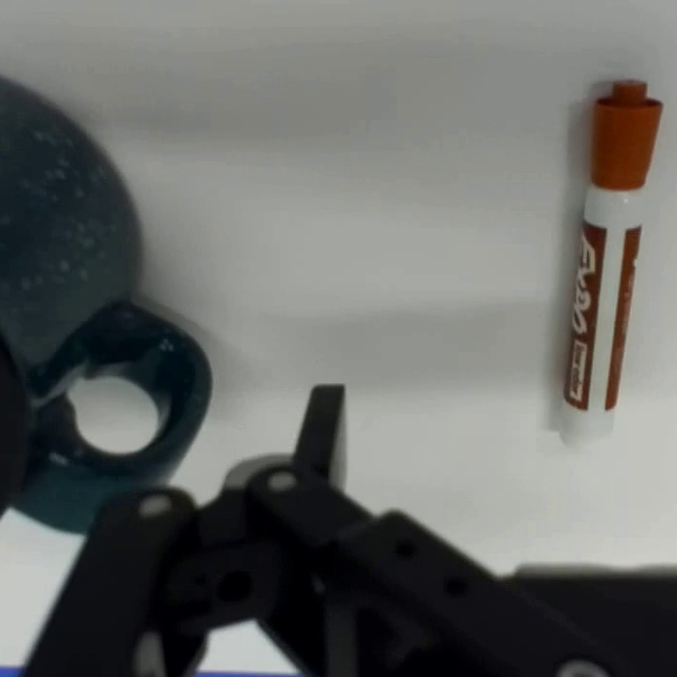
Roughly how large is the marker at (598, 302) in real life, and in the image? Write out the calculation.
Real span ≈ 11.6 cm
Edge pixels: (578, 442), (632, 80)
Span in the image = √((632 - 578)² + (442 - 80)²) = 366 px
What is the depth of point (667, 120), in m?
0.196
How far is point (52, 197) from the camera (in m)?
0.169
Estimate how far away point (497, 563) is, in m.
0.278
